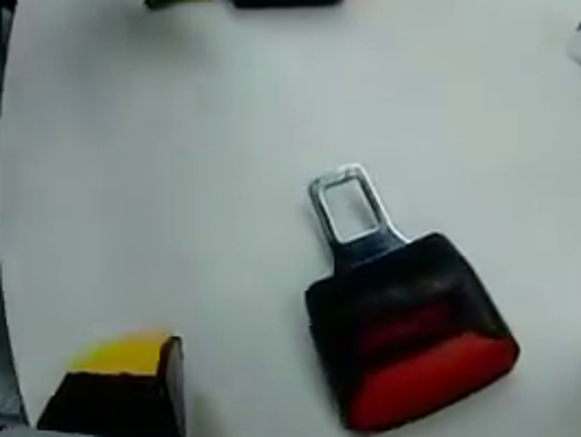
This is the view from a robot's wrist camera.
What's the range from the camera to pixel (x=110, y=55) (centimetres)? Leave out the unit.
29.0
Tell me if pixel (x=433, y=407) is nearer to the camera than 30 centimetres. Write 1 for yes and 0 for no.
1
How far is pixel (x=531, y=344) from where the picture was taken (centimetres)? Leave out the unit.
12.4
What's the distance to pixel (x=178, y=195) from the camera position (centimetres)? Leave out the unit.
20.0
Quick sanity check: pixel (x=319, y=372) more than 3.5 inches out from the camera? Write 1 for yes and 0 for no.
1
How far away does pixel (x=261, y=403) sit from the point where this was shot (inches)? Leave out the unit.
5.6
